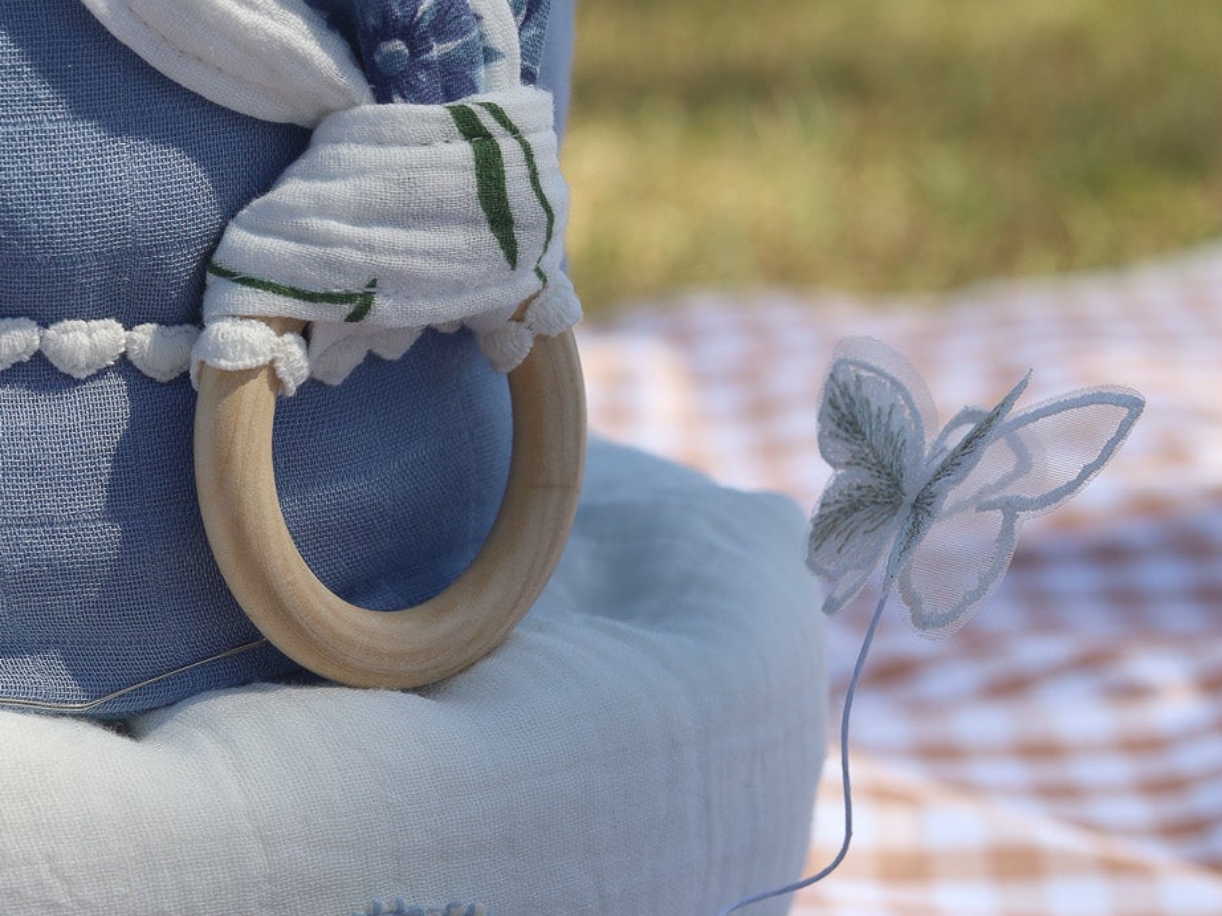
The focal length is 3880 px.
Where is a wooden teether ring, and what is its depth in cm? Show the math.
Position in the image: (431, 618)
Edges: (216, 556), (574, 507)
Span in the image = √((574 − 216)² + (556 − 507)²) = 361 px
Physical span ≈ 5.9 cm
Distance = focal length × physical span ÷ span in the image = 3880 × 5.9 ÷ 361 = 63.4 cm
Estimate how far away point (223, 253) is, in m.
0.606
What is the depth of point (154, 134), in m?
0.605
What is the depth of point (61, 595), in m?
0.614
